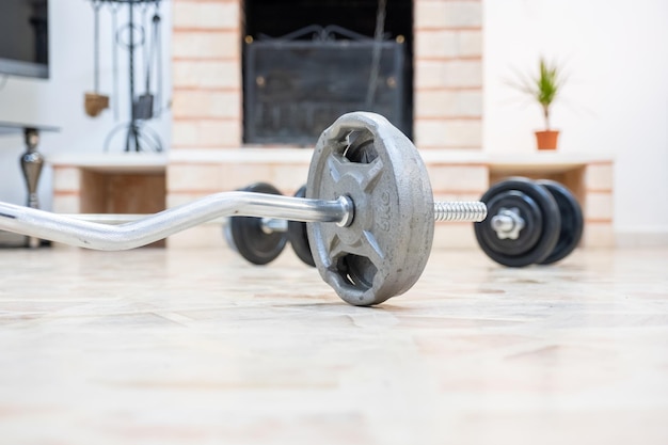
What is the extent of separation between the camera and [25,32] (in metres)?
3.38

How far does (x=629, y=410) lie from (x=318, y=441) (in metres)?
0.22

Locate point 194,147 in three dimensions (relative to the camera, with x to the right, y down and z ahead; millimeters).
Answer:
(-614, -330, 3211)

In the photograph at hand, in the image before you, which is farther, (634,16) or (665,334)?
(634,16)

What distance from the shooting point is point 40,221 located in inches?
34.8

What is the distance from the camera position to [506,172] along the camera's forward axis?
3508mm

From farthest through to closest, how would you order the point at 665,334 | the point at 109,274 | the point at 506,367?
the point at 109,274, the point at 665,334, the point at 506,367

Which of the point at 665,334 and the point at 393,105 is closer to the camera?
the point at 665,334

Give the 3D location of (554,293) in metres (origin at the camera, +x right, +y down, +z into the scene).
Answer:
(0.39, 0.13, 1.28)

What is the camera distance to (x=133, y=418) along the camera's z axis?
1.56 feet

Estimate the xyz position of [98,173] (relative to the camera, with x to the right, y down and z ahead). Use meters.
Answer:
(-1.14, -0.24, 3.53)

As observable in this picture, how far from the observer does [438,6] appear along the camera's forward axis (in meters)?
3.21

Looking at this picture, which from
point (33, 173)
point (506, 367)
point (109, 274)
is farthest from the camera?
point (33, 173)

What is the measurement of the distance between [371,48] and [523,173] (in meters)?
0.96

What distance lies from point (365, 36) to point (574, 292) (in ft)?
8.12

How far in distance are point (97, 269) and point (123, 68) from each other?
77.8 inches

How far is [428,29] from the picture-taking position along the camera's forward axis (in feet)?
10.6

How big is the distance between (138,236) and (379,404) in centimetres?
51

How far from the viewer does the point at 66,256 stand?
2.57m

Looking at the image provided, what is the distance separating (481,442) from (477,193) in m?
2.76

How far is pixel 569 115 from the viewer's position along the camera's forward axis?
12.0ft

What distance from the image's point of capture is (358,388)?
1.82ft
